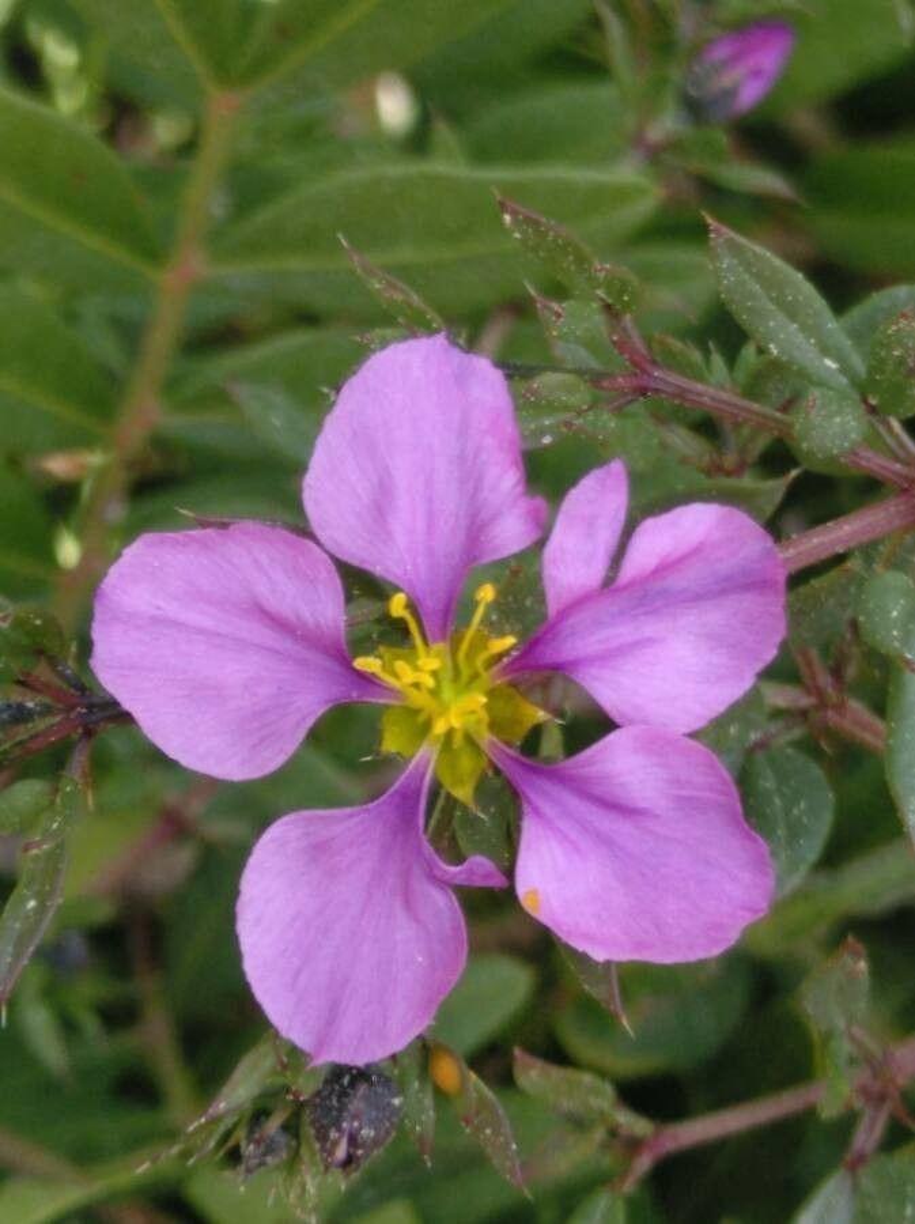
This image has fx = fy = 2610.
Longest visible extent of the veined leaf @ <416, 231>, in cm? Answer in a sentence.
A ruler laid along the veined leaf @ <416, 231> would read about 2.4 centimetres.
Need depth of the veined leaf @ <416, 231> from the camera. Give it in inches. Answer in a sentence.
Along the camera's viewing axis, the veined leaf @ <416, 231> is 5.6 inches out.
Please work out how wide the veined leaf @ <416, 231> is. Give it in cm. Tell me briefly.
The veined leaf @ <416, 231> has a width of 0.8 centimetres.
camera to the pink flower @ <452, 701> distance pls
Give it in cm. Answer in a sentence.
The distance from the camera to the pink flower @ <452, 701> is 11.4 centimetres.
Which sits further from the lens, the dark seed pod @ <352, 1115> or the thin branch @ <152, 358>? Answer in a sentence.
Of the thin branch @ <152, 358> and the dark seed pod @ <352, 1115>, the more distant from the viewpoint is the thin branch.
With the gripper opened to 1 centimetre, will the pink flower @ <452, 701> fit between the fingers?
No
